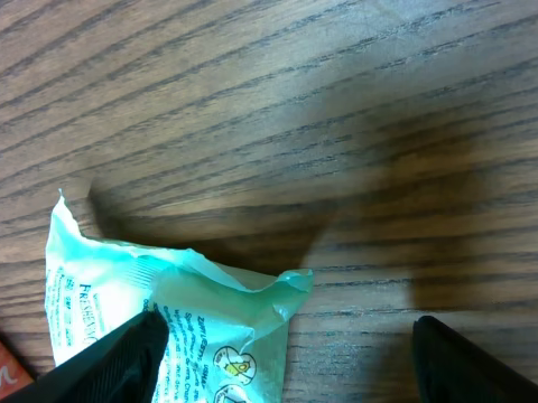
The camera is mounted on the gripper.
measured depth of the teal packet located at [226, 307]: 9 centimeters
required lateral move for the teal packet: left
